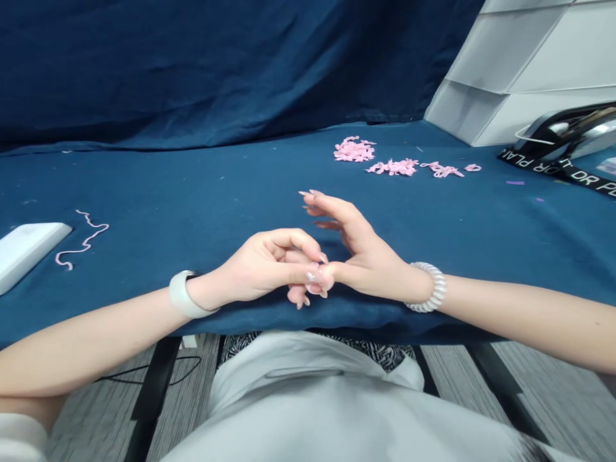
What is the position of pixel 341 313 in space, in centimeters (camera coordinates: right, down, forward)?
(3.5, 11.8, 22.0)

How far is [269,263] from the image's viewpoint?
0.529ft

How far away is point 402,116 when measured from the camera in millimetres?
612

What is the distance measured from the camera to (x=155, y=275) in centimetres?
25.0

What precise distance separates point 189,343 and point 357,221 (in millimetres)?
988

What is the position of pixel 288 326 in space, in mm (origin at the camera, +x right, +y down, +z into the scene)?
(-21, 137, 218)

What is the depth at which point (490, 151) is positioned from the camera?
1.598 feet

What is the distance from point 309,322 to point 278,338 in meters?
0.17

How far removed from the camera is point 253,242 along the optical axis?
0.580 feet

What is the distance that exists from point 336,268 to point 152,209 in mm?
384

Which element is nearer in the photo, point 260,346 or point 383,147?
point 260,346

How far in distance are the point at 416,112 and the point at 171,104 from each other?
0.68 metres

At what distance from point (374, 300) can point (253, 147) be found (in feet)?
1.91

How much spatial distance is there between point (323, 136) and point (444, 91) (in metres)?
0.34

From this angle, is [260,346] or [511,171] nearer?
[260,346]

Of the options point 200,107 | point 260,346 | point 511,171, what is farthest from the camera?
point 200,107

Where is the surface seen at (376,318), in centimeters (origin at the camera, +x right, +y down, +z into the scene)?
(7.1, 12.3, 21.8)

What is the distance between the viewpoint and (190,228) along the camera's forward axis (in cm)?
31.7

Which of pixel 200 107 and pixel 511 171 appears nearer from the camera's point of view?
pixel 511 171

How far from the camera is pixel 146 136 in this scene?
0.55 m

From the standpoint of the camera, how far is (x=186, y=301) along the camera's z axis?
0.560ft

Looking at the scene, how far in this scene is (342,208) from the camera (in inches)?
6.08

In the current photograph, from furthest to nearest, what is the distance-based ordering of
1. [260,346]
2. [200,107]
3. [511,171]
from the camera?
[200,107]
[511,171]
[260,346]
